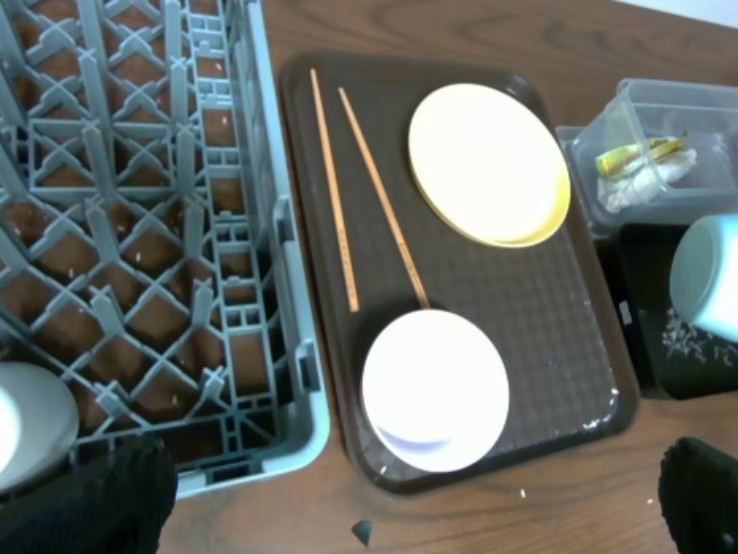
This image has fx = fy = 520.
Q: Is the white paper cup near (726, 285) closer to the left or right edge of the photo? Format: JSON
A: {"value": "right"}
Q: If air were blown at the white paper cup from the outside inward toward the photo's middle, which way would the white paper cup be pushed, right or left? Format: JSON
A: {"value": "left"}
